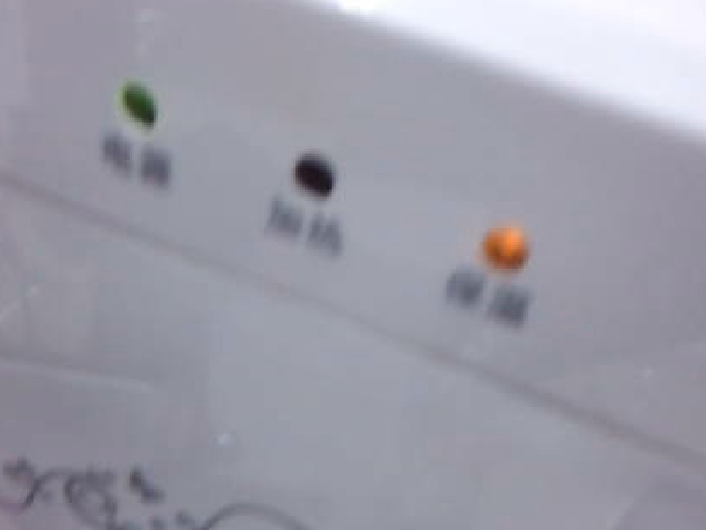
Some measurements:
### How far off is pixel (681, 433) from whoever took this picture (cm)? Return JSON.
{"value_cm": 9.0}

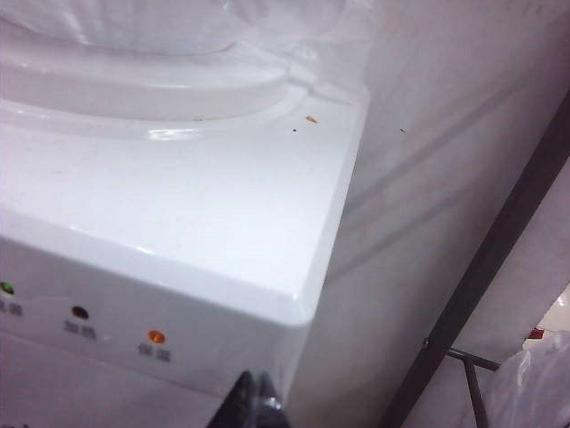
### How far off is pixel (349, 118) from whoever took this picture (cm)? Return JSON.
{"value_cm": 24.1}

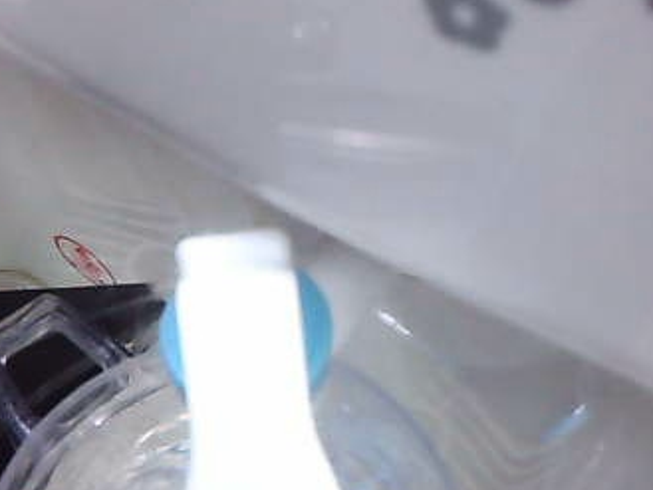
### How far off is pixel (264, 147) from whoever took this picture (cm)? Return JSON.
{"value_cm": 8.7}

